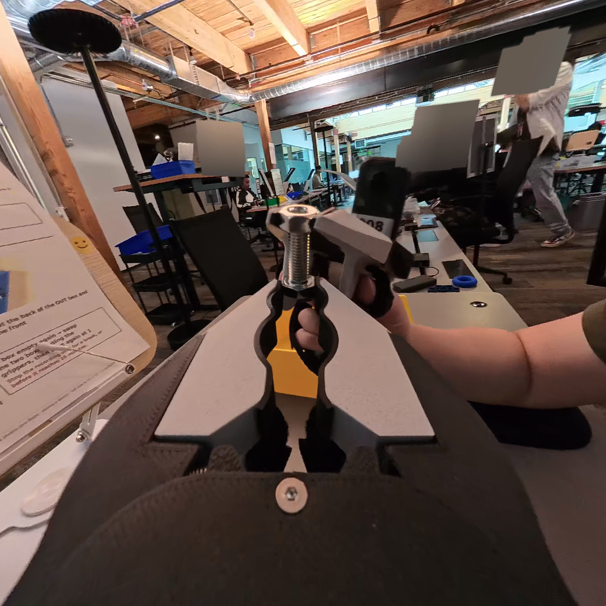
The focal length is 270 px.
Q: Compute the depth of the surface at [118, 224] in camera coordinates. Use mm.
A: 4697
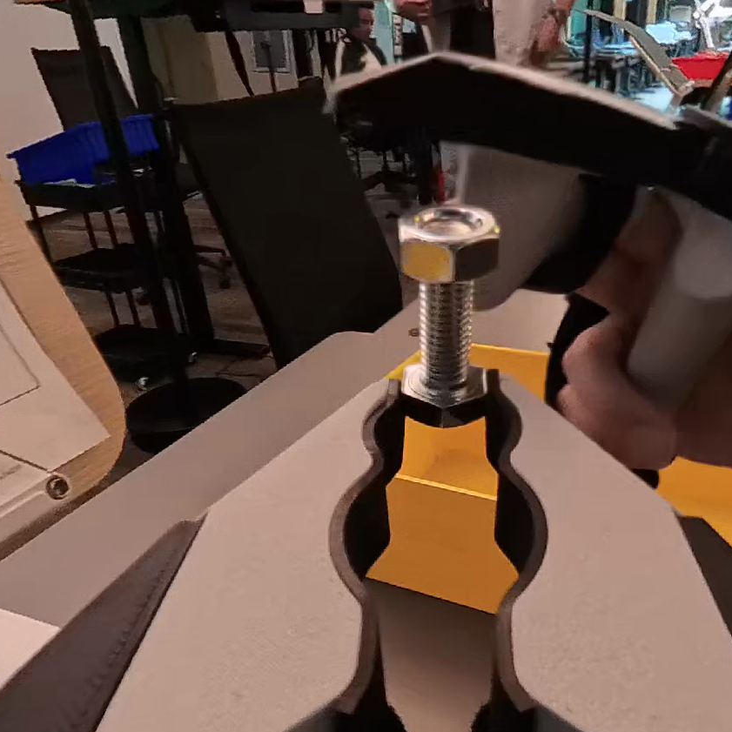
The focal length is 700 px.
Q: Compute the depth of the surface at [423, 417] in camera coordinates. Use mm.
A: 134
